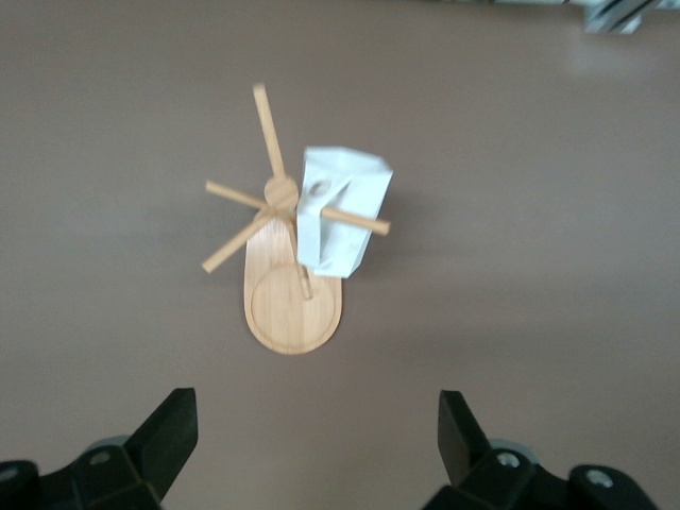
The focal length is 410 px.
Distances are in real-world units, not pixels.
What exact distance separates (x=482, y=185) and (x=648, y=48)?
347 mm

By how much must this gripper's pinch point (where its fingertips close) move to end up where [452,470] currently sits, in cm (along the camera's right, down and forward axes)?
(4.6, 0.6, -3.1)

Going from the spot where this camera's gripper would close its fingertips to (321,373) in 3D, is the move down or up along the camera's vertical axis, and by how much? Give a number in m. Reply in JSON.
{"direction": "down", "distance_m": 0.106}

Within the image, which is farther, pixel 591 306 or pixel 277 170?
pixel 591 306

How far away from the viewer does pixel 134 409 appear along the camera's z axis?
586 millimetres

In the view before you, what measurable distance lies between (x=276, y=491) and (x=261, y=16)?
69.6cm

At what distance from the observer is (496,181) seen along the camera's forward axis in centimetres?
62.4

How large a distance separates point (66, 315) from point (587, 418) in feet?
2.61

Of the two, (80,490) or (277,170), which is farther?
(277,170)

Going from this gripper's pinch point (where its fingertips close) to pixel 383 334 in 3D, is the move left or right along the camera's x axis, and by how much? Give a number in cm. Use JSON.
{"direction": "right", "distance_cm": 6.9}

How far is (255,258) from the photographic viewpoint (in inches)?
23.15

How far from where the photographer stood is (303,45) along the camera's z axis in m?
0.60

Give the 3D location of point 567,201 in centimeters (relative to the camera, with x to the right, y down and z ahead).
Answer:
(34.8, -9.0, 63.4)

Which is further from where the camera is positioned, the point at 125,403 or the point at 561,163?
the point at 561,163

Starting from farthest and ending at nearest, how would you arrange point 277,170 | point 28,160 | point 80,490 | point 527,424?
point 527,424 > point 28,160 > point 277,170 > point 80,490

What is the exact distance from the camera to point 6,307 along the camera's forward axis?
0.57 meters

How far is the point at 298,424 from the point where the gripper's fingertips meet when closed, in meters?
0.48

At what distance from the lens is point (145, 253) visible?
0.58 m

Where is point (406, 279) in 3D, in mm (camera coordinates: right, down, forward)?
(94, 30, 615)

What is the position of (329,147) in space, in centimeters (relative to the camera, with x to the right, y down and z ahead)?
(-2.0, -16.4, 60.2)

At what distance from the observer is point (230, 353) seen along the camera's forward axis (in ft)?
1.96

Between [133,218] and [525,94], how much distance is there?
61.1cm

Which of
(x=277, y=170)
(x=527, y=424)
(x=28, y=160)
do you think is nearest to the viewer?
(x=277, y=170)

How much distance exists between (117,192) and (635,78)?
0.81 meters

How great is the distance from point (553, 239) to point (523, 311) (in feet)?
0.40

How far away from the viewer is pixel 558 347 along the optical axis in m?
0.64

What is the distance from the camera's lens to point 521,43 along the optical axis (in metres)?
0.63
